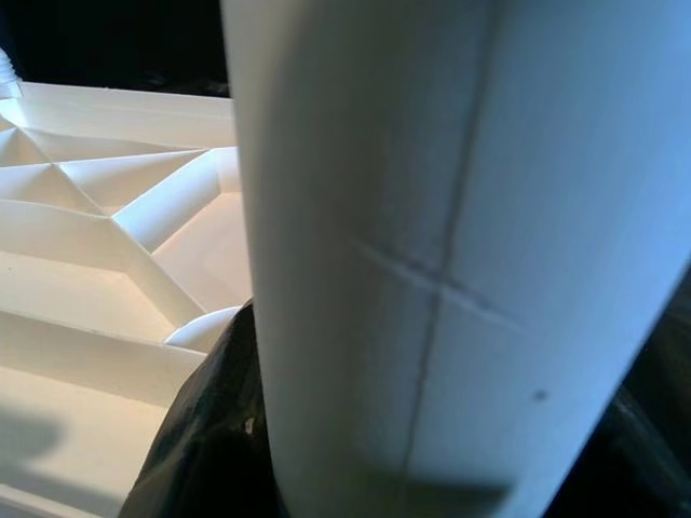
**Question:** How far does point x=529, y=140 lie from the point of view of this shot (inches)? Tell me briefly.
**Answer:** Approximately 1.8 inches.

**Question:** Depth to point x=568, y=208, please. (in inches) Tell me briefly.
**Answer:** Close to 1.9 inches.

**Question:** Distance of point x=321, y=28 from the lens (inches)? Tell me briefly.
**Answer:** Point x=321, y=28 sits about 1.8 inches away.

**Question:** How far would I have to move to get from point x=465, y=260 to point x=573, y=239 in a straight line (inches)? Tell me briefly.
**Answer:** 0.5 inches or so.

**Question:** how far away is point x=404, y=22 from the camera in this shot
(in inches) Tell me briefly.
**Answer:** I'd estimate 1.6 inches.

